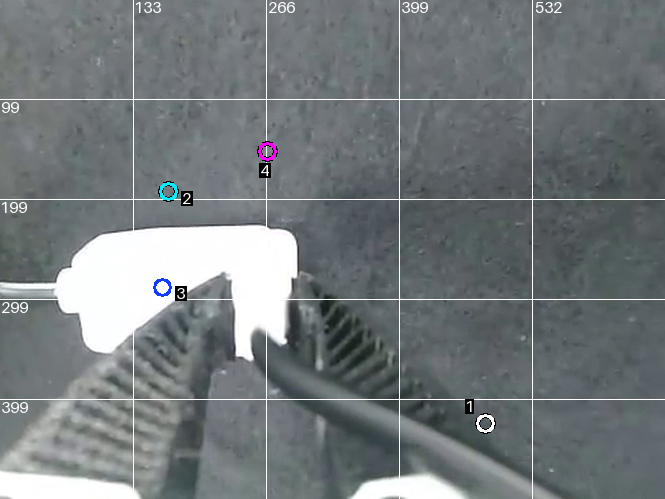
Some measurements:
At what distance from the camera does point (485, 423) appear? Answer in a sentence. That's 6.9 in.
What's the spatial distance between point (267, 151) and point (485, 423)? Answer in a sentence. It's about 3.8 in.
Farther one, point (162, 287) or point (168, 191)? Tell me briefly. Farther: point (168, 191)
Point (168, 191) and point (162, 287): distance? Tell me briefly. About 1.3 in.
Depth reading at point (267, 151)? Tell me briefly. 6.0 in, roughly.
